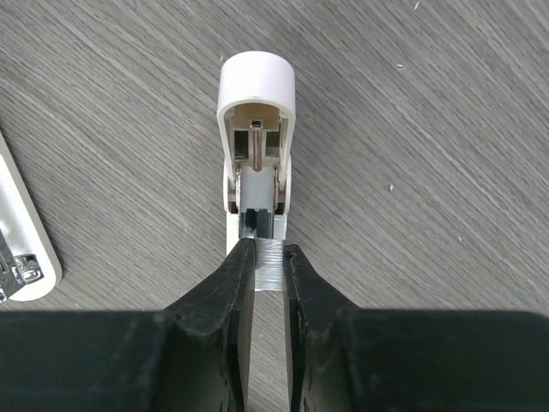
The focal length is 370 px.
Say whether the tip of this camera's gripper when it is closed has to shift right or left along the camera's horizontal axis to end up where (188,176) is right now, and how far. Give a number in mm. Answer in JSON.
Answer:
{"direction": "left", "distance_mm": 37}

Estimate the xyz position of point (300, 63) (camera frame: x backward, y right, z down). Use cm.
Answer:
(-16.1, 1.1, -6.2)

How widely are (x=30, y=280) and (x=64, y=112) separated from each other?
0.078 m

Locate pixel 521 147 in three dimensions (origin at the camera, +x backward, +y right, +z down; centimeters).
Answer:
(-17.2, 11.6, -2.8)

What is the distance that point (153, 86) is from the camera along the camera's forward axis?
0.529ft

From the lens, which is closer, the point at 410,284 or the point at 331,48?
the point at 331,48

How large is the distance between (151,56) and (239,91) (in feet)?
0.264

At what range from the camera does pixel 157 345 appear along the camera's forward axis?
0.119 ft

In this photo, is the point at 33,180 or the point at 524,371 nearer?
the point at 524,371

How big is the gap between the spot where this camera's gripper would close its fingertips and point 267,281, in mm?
13

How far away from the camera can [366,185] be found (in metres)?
0.174

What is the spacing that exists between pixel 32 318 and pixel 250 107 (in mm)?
81

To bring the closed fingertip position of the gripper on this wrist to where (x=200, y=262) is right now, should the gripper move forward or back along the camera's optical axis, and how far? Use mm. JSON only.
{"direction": "forward", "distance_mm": 32}

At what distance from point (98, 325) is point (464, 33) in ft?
0.594

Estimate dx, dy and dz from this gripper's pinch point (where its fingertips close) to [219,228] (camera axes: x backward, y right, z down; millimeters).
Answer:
(-28, -24, -6)

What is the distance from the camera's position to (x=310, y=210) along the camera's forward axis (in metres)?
0.176

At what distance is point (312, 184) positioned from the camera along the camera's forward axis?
17.3cm

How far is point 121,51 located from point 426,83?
0.133 metres

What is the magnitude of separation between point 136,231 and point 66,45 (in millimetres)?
85

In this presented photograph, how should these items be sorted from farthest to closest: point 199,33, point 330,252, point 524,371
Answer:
point 330,252 → point 199,33 → point 524,371

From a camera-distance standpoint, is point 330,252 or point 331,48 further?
point 330,252

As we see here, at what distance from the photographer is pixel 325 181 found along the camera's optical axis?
0.568ft

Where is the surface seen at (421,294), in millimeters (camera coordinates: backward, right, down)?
(-189, 75, 45)

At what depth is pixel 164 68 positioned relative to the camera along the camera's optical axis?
0.160 m

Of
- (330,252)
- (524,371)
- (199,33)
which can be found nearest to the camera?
(524,371)

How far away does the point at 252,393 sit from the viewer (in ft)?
0.657

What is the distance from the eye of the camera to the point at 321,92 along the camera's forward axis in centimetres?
16.4
